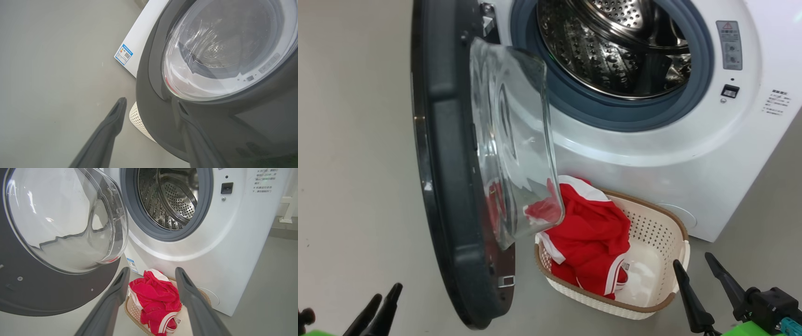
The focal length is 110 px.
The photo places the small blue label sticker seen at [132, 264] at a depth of seventy-one centimetres.
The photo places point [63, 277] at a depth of twenty-four centimetres.
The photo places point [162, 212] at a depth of sixty-nine centimetres.
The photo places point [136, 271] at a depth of seventy-four centimetres.
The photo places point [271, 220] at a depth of twenty-one centimetres.
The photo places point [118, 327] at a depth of fifty centimetres.
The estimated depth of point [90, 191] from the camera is twenty-five centimetres.
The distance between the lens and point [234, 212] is twenty-five centimetres.
